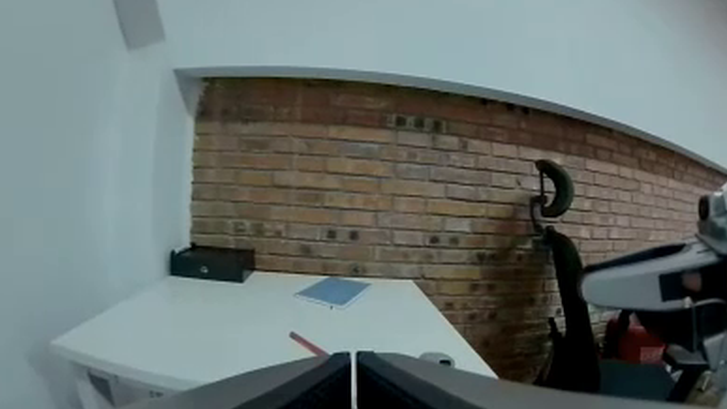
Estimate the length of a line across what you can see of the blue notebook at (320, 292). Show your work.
True size ≈ 18.5 cm
Edge pixels: (297, 292), (361, 292)
Apparent size = 361 − 297 = 64 px
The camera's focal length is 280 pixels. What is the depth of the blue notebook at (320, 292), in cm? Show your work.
Depth = focal length × true size ÷ apparent size = 280 × 18.5 ÷ 64 = 80.9 cm
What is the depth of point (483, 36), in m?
0.81
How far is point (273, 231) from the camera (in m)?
0.96
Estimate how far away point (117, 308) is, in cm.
53.8
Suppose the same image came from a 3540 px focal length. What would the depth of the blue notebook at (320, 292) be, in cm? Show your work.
Depth = focal length × true size ÷ apparent size = 3540 × 18.5 ÷ 64 = 1023.3 cm
